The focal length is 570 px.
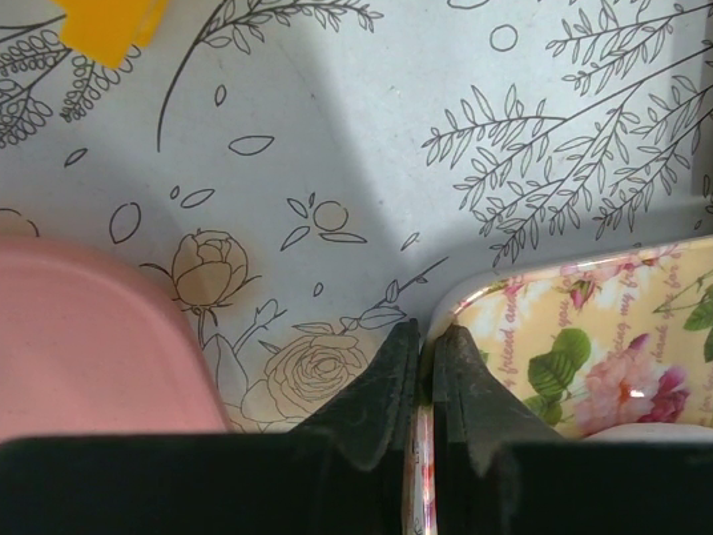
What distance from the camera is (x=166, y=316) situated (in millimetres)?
129

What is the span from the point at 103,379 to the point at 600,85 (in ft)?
0.439

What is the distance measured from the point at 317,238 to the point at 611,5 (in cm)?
8.6

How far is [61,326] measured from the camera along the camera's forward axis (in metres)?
0.130

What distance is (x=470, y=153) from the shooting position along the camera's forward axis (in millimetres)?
132

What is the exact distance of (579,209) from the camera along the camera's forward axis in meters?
0.143

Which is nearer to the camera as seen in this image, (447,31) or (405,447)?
(405,447)

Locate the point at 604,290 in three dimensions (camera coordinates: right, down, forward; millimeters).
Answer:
(70, 7, 153)

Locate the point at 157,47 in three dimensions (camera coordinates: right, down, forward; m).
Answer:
(-0.037, -0.041, 0.113)

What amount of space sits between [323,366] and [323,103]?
0.218ft

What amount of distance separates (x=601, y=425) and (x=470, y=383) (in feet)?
0.338

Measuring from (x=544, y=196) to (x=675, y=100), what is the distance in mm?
41

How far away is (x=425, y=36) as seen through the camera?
0.391 ft

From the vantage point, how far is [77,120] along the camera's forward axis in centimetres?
11.6

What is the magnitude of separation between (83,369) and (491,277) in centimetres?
9.7

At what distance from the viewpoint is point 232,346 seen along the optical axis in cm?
14.3

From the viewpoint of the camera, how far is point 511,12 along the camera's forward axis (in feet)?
0.392

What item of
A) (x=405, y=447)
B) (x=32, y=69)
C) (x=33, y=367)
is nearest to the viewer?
(x=405, y=447)

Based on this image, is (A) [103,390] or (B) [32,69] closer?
(B) [32,69]

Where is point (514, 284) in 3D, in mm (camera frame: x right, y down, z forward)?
(42, 4, 146)

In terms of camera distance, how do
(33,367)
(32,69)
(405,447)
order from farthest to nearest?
(33,367), (32,69), (405,447)

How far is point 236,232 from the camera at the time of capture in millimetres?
131

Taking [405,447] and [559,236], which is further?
[559,236]
